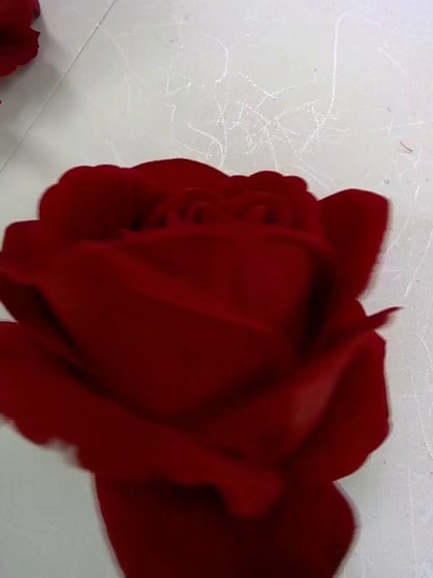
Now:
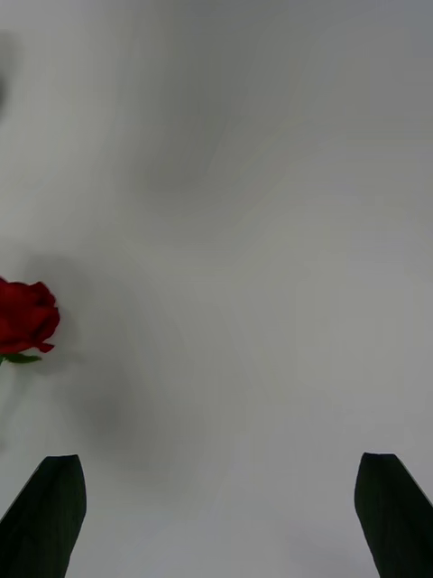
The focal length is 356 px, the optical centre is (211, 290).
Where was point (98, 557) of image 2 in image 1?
out of view
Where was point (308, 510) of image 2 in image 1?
out of view
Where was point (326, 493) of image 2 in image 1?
out of view
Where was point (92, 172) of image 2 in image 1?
out of view
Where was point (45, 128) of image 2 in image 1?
out of view
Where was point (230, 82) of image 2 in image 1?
out of view
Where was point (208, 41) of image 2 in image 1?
out of view
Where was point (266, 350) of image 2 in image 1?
out of view
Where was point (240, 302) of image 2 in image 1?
out of view
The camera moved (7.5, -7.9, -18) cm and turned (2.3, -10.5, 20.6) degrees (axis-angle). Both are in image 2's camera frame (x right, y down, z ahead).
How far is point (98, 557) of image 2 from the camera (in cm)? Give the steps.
Same point in image 1: out of view, so can't triangulate
Depth: about 29.6 cm
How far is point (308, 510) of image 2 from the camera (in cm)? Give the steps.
Same point in image 1: out of view, so can't triangulate
Depth: about 24.6 cm
